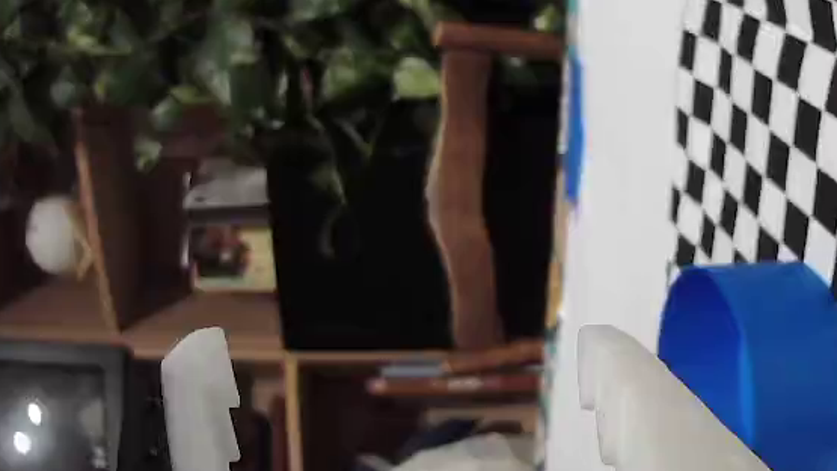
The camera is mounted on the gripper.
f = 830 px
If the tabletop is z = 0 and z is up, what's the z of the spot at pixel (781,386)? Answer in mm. 28 mm.
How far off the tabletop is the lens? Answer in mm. 153 mm.
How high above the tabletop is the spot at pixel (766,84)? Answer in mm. 0 mm.
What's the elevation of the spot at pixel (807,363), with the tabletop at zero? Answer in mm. 16 mm.
